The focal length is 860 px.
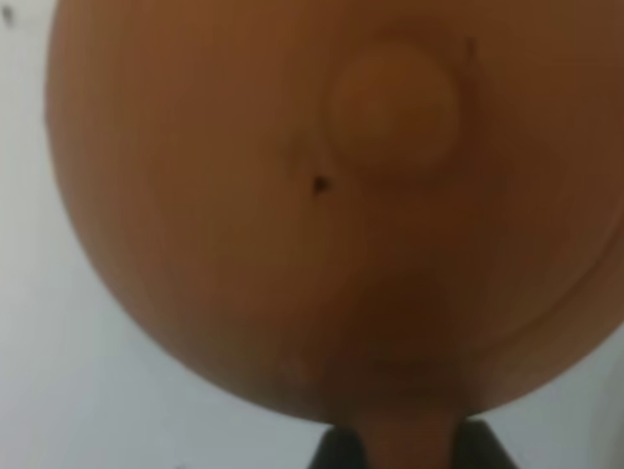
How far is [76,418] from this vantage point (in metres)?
0.229

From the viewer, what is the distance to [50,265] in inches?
8.84

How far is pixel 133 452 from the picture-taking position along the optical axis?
23.1cm

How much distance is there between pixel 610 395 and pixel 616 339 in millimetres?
17

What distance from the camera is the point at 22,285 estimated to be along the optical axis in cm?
22.4

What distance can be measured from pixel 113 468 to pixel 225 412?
0.032 m

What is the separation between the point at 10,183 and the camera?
22.2 cm

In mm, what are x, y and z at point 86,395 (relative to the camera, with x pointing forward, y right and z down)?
(228, -59, 42)

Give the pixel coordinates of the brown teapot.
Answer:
(382, 158)

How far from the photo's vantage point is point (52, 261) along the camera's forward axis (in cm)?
22.5

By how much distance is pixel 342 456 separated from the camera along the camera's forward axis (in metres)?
0.104

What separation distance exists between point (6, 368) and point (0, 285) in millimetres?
21

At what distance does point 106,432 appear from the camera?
0.230 meters

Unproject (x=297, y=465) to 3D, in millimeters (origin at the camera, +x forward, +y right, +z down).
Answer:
(236, -4, 63)
